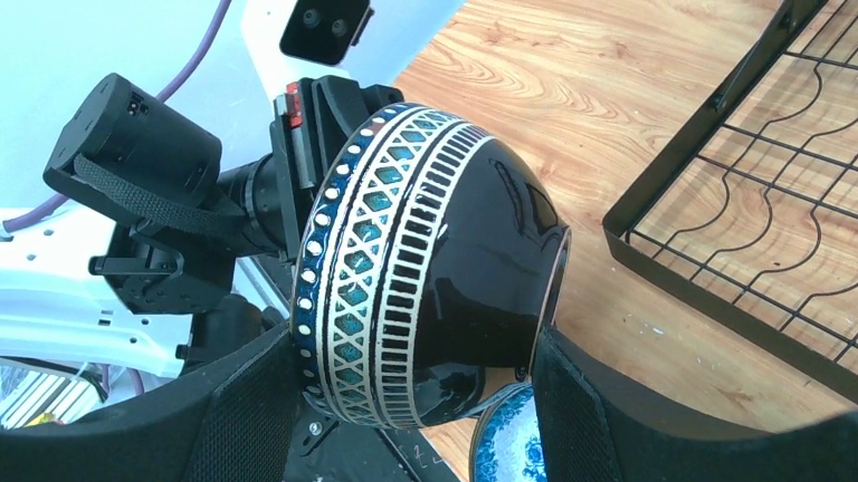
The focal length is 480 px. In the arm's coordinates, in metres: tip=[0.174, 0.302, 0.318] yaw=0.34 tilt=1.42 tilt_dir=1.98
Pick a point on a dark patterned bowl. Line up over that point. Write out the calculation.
Dark patterned bowl: pixel (434, 256)
Where the gripper would land: (418, 327)
Error right in the image ~ 0.020 m
Error up in the image ~ 0.003 m
Image right, in the arm's axes = (cos(yaw), sin(yaw)) = (cos(0.34), sin(0.34)) = (0.943, 0.333)
Image up, in the arm's axes = (-sin(yaw), cos(yaw)) = (-0.333, 0.943)
Move = error right * image right + error up * image up = 0.020 * (0.943, 0.333) + 0.003 * (-0.333, 0.943) = (0.018, 0.009) m
Goal = tip + move = (0.174, 0.302) + (0.018, 0.009) = (0.192, 0.311) m
Length of the move = sqrt(0.018**2 + 0.009**2) = 0.02012 m
Already lined up (within 0.02 m)? 0.02012 >= 0.02, so no
